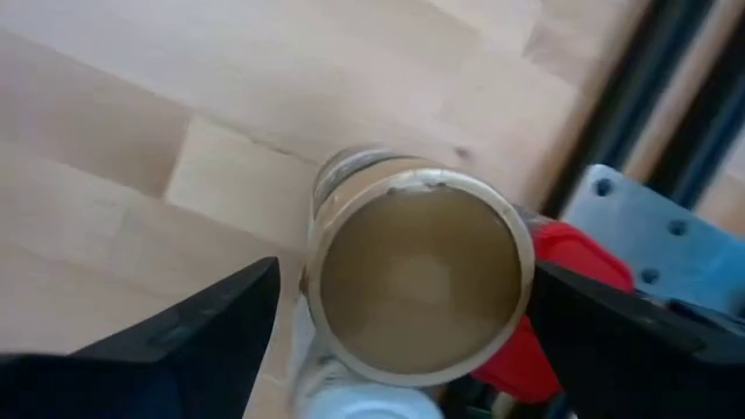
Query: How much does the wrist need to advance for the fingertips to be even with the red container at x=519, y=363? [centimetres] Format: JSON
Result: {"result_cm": 1.4}
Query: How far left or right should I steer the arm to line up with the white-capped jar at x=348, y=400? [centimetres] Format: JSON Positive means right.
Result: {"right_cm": -1.7}
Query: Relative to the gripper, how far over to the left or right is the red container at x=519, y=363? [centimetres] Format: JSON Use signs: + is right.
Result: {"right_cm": 4.4}
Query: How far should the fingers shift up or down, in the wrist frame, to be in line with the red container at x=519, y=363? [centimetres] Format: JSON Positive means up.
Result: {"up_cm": -4.6}
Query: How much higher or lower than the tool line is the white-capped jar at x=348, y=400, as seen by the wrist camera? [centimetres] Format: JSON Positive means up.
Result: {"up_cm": -3.6}
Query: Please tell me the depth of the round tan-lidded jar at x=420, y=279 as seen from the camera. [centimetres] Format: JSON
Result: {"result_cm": 10.2}
